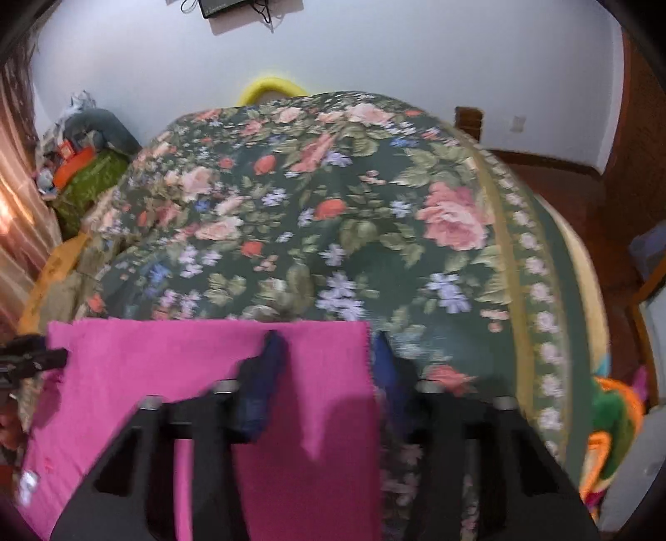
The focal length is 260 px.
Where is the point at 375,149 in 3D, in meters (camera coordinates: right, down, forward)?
(0.047, -0.121, 0.222)

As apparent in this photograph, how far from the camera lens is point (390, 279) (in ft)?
0.507

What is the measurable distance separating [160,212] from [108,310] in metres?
0.258

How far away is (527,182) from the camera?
1005 millimetres

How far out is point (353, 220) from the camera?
0.574ft

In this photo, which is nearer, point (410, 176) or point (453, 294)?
point (453, 294)

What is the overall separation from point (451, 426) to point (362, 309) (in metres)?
0.093

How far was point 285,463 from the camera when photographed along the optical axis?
0.089 meters

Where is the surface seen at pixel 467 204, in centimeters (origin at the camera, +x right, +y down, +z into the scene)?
(11.0, -5.5, 17.1)

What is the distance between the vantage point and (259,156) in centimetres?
32.6

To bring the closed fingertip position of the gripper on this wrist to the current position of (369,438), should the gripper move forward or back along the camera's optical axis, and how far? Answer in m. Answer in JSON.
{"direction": "back", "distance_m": 0.034}

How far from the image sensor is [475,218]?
0.538 ft

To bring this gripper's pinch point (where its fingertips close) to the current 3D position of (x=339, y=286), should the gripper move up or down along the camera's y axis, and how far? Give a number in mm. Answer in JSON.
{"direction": "up", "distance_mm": 30}

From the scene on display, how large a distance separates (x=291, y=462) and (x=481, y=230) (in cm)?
18.3

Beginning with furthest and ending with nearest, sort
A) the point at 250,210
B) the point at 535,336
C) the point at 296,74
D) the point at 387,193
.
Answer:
the point at 296,74
the point at 250,210
the point at 387,193
the point at 535,336

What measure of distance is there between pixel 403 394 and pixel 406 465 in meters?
0.055

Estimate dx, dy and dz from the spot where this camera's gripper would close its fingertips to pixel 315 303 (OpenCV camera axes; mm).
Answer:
(-7, -21, 19)

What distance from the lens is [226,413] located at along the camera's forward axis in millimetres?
69

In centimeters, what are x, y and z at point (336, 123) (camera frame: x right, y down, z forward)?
(1.3, -18.7, 27.5)

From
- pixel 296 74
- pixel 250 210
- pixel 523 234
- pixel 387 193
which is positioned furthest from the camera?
pixel 296 74

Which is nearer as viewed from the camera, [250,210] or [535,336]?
[535,336]

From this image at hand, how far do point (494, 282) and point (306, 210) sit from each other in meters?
0.142

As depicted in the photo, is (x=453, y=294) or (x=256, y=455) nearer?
(x=256, y=455)

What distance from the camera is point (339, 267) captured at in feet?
0.526

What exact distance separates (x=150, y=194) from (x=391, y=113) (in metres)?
0.432

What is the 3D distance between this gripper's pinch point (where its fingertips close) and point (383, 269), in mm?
62

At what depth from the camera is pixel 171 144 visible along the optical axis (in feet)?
1.335
